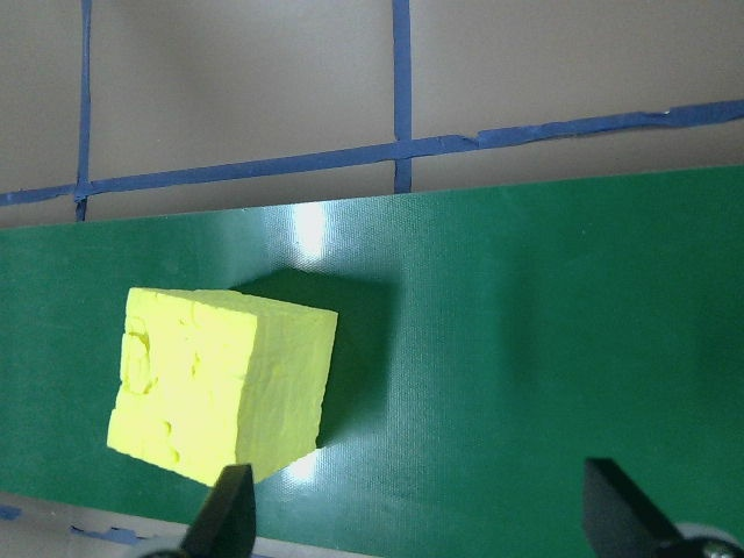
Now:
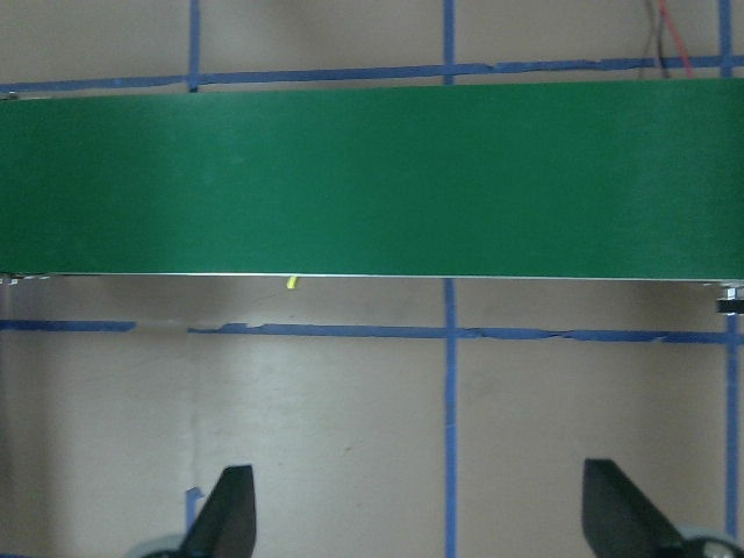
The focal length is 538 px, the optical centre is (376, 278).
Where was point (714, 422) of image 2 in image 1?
out of view
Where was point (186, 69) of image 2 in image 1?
[75, 176]
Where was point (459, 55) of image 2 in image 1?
[420, 124]
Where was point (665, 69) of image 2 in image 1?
out of view
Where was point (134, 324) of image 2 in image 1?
[20, 513]
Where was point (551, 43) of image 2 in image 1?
[574, 89]
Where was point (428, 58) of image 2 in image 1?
[373, 134]
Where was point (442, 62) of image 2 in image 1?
[393, 138]
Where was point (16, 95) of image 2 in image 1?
out of view
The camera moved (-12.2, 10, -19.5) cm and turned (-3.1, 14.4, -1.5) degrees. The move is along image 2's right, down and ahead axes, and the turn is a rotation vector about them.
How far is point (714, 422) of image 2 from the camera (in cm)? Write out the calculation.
Same point in image 1: out of view, so can't triangulate
Estimated depth ≈ 45.8 cm
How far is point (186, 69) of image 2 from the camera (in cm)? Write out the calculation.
Same point in image 1: (75, 176)
Lens distortion: small
Corrected for the turn = (75, 176) rotated by (3.1, -14.4, 1.5) degrees = (-139, 109)
Disparity in x = -139 − 186 = -325 px
Pixels from centre = -139 − 376 = -515 px
Depth = (focal length × move right − pixels from centre × move ahead) / disparity = (538 × (-12.2) − (-515) × (-19.5)) / (-325) = (-6563.6 − 10042.5) / (-325) = -16606.1 / (-325) = 51.1 cm
